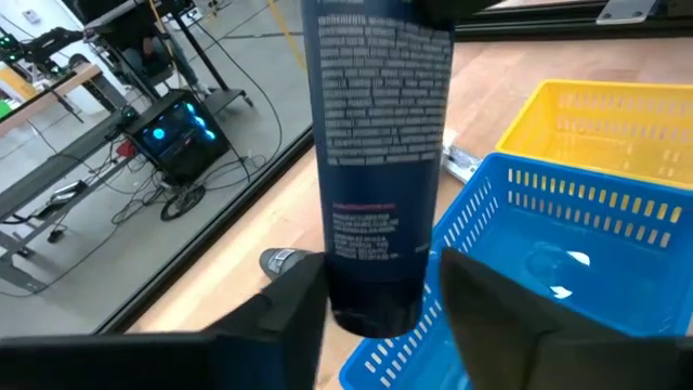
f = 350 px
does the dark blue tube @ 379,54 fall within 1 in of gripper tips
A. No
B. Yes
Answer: A
